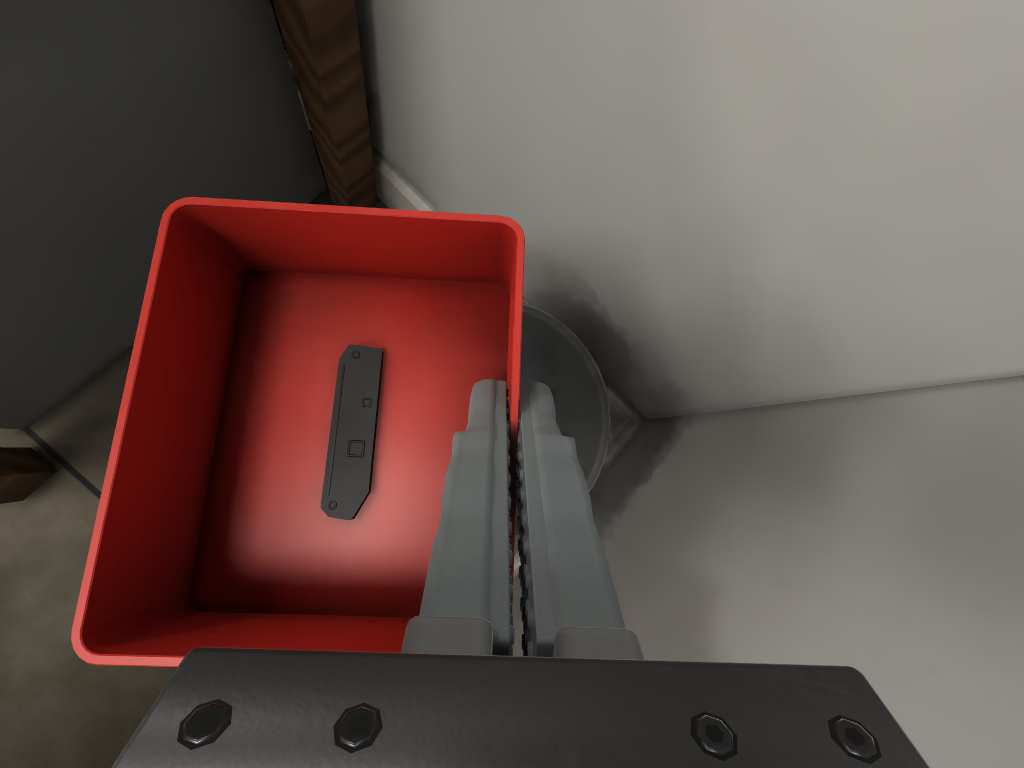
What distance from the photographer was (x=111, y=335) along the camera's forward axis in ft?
1.993

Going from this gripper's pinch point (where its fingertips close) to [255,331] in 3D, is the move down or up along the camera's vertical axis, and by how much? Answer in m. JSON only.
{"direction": "up", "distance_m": 0.027}

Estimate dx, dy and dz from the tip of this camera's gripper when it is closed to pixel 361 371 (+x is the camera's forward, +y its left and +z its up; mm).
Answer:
(15, 56, 11)

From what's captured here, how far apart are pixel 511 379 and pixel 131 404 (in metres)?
0.106

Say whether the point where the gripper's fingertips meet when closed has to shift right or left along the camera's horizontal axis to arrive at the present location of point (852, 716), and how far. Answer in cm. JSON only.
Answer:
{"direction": "right", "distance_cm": 3.8}

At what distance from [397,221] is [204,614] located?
5.65 inches

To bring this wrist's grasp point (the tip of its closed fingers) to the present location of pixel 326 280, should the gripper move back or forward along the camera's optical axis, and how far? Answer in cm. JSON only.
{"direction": "forward", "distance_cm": 2.6}

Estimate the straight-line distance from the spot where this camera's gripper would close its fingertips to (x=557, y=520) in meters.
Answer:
0.074

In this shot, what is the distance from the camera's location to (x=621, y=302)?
507mm

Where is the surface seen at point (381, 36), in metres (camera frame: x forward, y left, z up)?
(0.458, 0.122, 0.324)

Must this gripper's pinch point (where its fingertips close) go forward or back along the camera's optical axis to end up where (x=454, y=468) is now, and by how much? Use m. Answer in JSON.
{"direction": "back", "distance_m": 0.055}

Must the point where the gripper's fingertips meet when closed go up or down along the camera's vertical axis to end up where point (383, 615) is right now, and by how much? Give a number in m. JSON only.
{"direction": "down", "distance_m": 0.073}

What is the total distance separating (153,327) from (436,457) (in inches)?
3.78

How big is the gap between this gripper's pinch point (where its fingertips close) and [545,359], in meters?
0.418

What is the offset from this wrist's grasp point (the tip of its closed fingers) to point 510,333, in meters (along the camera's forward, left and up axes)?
(0.003, 0.000, 0.024)

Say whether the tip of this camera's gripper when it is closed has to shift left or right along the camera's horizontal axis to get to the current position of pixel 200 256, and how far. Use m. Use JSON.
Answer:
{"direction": "left", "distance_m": 0.104}

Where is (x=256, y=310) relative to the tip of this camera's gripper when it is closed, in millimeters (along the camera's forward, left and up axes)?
(22, 98, 35)

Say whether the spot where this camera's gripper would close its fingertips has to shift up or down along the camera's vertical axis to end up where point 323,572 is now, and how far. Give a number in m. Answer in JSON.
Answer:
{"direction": "down", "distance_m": 0.059}

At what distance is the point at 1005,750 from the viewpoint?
0.164 m

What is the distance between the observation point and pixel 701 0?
244mm
